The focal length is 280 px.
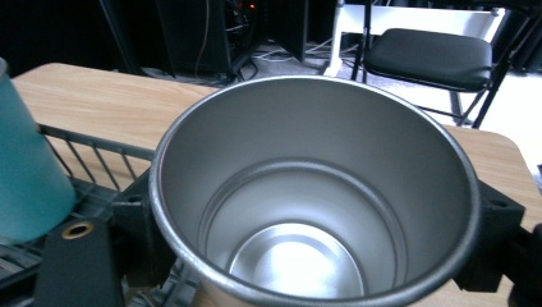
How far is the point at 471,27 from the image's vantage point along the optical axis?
1.37 meters

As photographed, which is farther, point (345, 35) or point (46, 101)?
point (345, 35)

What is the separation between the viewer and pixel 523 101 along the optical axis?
1456 millimetres

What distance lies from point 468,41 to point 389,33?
0.27m

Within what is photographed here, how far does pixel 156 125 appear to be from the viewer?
1.267 feet

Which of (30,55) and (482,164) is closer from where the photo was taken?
(482,164)

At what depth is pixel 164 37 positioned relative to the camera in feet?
4.64

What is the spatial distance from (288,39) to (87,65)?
1.14 meters

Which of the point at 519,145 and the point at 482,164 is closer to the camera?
the point at 482,164

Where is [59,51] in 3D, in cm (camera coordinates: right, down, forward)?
(-98.0, -47.1, 128.0)

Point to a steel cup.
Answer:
(313, 192)

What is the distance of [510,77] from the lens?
64.82 inches

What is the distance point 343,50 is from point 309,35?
0.891 feet

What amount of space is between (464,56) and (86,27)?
5.391 feet

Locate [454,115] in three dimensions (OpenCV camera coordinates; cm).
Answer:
(79.8, -16.2, 119.8)

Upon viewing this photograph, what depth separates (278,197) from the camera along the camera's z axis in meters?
0.12

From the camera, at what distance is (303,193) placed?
0.12 meters

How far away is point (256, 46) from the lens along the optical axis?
197.8 centimetres
